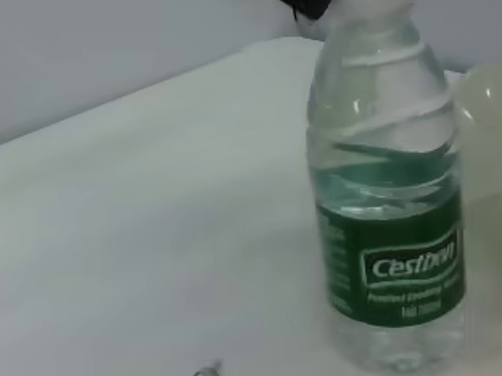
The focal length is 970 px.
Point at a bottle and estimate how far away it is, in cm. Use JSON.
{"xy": [380, 106], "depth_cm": 37.4}
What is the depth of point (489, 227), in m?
0.504
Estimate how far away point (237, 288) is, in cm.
52.1
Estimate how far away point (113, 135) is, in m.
0.813
